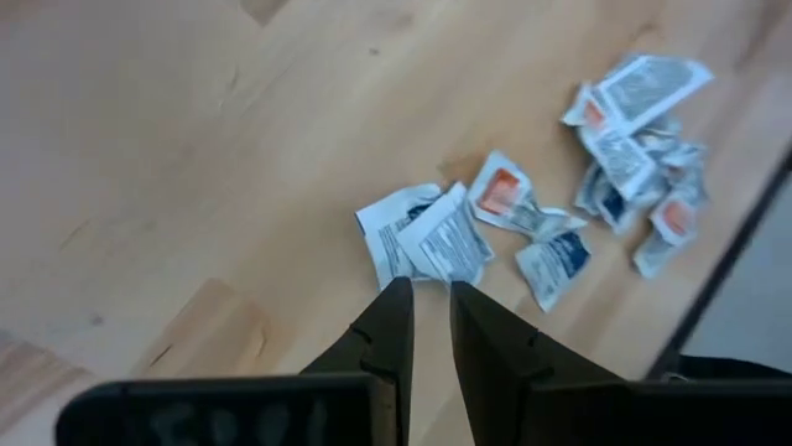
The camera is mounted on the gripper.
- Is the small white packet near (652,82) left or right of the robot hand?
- Right
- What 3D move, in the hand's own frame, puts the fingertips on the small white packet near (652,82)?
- Right by 0.127m, up by 0.055m, forward by 0.133m
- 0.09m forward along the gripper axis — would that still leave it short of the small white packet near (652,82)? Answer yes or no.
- Yes
